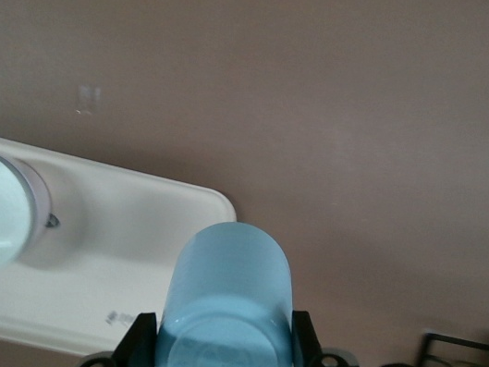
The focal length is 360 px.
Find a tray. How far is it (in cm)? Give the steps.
Location: (70, 297)
Edges: (54, 349), (100, 162)
Size in the image = √((100 − 54)² + (349 − 162)²) = 193 px
Actual size ≈ 22.5 cm
Depth = focal length × actual size ÷ size in the image = 360 × 22.5 ÷ 193 = 42.0 cm
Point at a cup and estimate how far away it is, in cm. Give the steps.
Location: (224, 336)
Edges: (163, 316), (290, 316)
Size in the image = 290 − 163 = 127 px
Actual size ≈ 5.4 cm
Depth = focal length × actual size ÷ size in the image = 360 × 5.4 ÷ 127 = 15.3 cm
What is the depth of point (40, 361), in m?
0.414
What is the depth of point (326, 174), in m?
0.391
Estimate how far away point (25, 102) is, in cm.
37.3
